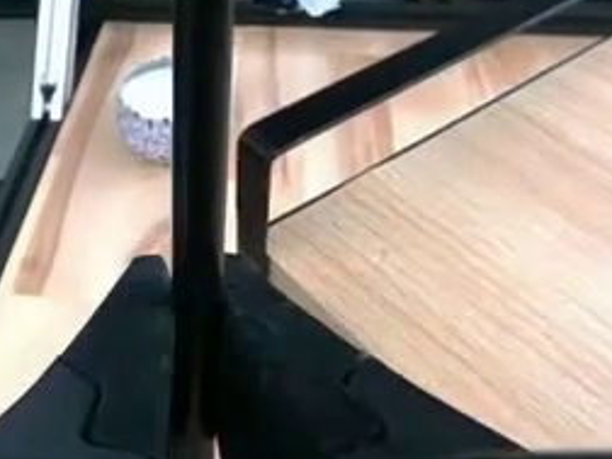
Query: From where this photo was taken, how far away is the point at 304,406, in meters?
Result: 0.071
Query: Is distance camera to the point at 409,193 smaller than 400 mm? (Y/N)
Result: Y
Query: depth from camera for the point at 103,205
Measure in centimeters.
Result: 40.0
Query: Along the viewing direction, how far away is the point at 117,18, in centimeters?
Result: 51.6
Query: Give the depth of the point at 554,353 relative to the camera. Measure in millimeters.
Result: 179
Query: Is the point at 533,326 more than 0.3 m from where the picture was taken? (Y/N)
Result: N
